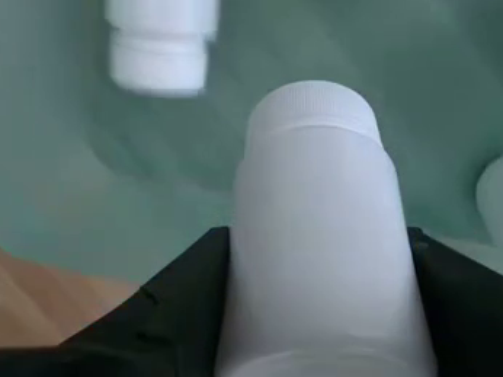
Query: Quick check: is the white cap seen at 159,63 more than 30mm wide?
Result: no
Query: Does the white cap seen at 159,63 have to shift right or left so it's in the horizontal middle of the photo?
Result: right
